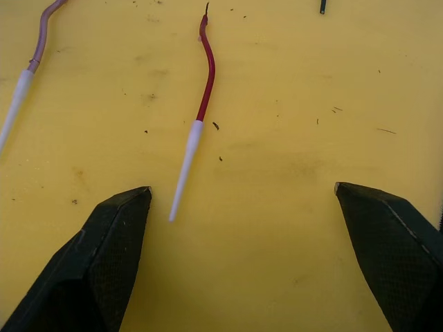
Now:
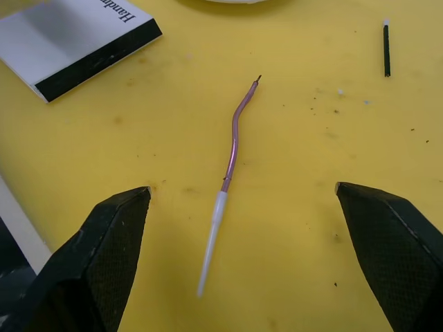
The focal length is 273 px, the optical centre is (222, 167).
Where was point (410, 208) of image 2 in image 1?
on the gripper
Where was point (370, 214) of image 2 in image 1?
on the gripper
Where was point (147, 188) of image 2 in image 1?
on the gripper
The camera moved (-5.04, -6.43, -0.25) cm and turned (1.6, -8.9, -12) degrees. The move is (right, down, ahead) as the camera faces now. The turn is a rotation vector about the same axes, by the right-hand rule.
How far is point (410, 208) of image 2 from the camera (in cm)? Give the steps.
Match in image 1: it moves with the camera, so can't triangulate
Depth ≈ 7.2 cm
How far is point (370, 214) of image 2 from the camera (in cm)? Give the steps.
Match in image 1: it moves with the camera, so can't triangulate
Depth ≈ 8.2 cm
